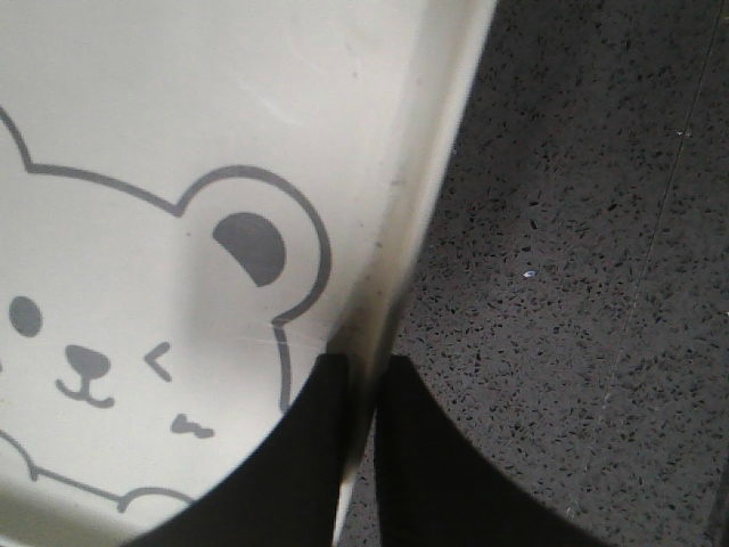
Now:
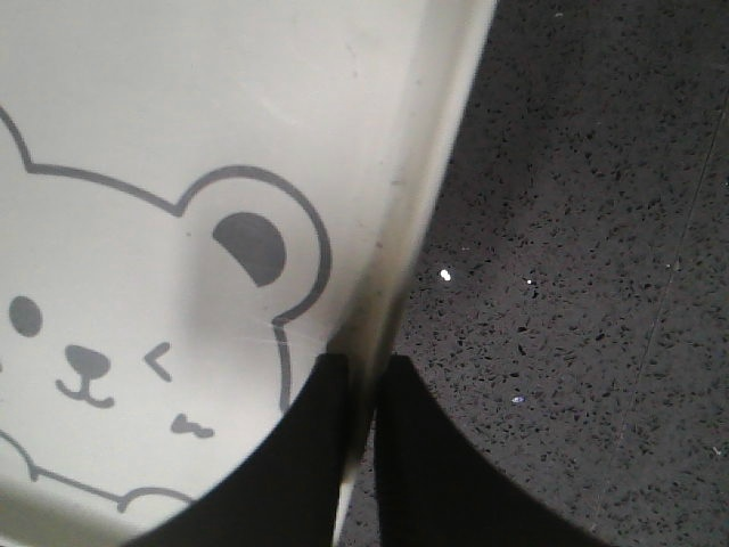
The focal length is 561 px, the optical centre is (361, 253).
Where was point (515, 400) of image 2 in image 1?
[527, 275]
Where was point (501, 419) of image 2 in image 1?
[513, 295]
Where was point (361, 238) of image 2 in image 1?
moved
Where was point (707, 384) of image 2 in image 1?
[720, 253]
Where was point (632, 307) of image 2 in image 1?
[644, 177]
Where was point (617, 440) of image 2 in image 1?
[630, 311]
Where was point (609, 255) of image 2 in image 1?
[621, 126]
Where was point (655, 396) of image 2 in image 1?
[667, 265]
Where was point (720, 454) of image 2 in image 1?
out of view
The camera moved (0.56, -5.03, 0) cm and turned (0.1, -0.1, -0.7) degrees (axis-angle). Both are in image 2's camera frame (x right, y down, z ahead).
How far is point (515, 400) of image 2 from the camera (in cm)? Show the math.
Same point in image 1: (527, 275)
Lens distortion: small
Corrected for the turn = (527, 275) rotated by (-0.1, 0.1, 0.7) degrees = (528, 278)
Disparity in y = 278 - 400 = -122 px
Pixels from centre = 278 - 253 = 25 px
Depth = (focal length × move down - pixels from centre × move ahead) / disparity = (561 × (-5.03) - 25 × 0) / (-122) = (-2821.83 - 0) / (-122) = -2821.83 / (-122) = 23.1 cm
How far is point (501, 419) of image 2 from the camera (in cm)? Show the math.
Same point in image 1: (513, 295)
Lens distortion: small
Corrected for the turn = (513, 295) rotated by (-0.1, 0.1, 0.7) degrees = (514, 298)
Disparity in y = 298 - 419 = -121 px
Pixels from centre = 298 - 253 = 45 px
Depth = (focal length × move down - pixels from centre × move ahead) / disparity = (561 × (-5.03) - 45 × 0) / (-121) = (-2821.83 - 0) / (-121) = -2821.83 / (-121) = 23.3 cm
